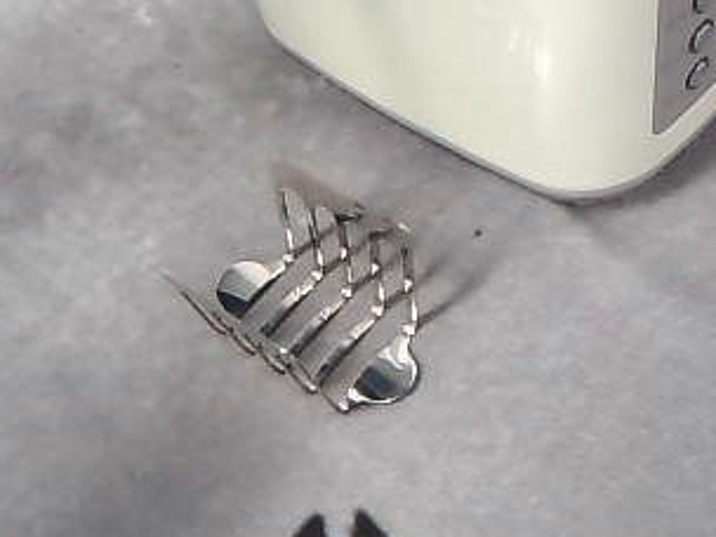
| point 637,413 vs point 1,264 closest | point 637,413 |
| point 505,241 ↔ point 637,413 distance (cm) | 10.5 |
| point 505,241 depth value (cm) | 49.4 |
